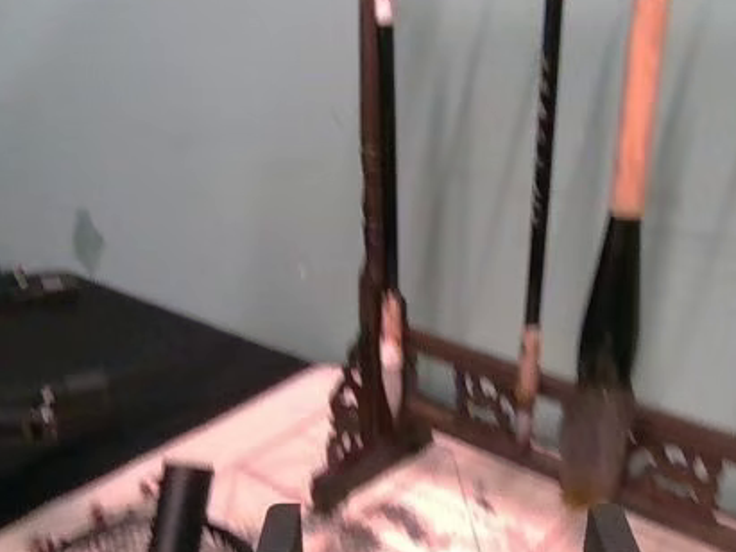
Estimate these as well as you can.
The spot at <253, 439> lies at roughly 50.5 centimeters from the camera.
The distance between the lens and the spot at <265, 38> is 55.7 centimeters.
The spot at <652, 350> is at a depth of 41.8 centimeters.
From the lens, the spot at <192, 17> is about 59.7 centimeters away.
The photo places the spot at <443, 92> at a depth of 47.8 centimeters.
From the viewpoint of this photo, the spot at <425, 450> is 47.0 centimeters away.
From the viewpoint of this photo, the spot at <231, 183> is 62.6 centimeters away.
